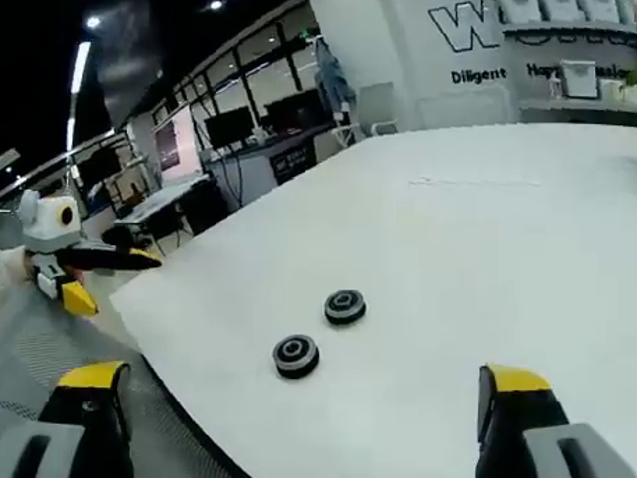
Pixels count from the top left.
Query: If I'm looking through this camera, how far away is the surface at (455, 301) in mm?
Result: about 242 mm
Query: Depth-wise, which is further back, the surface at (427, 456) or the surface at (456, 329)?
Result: the surface at (456, 329)
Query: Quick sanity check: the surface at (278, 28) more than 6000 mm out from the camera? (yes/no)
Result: no
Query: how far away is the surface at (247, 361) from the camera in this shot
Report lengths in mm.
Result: about 237 mm
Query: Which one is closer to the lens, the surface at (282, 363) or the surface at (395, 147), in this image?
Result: the surface at (282, 363)
